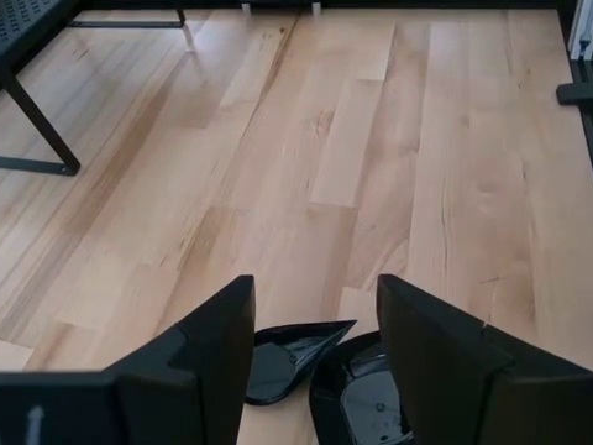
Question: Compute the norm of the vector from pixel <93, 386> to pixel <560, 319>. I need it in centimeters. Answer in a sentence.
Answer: Measured in 3D, the distance from pixel <93, 386> to pixel <560, 319> is 33.1 centimetres.

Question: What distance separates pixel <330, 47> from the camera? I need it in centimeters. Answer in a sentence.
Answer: Pixel <330, 47> is at a depth of 51.9 centimetres.

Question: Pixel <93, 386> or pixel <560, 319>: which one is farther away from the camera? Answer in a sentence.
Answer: Measured from the camera, the farther of pixel <93, 386> and pixel <560, 319> is pixel <560, 319>.

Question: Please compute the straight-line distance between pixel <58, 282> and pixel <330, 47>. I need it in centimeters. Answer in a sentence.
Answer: Taking depth into account, pixel <58, 282> and pixel <330, 47> are 41.6 centimetres apart.

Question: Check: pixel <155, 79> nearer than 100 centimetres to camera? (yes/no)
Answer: Yes.

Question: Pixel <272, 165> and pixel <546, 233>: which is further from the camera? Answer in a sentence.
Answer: Of the two, pixel <272, 165> and pixel <546, 233>, the farther is pixel <272, 165>.

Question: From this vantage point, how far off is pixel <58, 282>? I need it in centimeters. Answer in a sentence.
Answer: Relative to the camera, pixel <58, 282> sits at a depth of 34.8 centimetres.

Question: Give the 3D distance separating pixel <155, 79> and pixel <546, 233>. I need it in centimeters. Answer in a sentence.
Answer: The estimated distance from pixel <546, 233> to pixel <155, 79> is 47.7 centimetres.

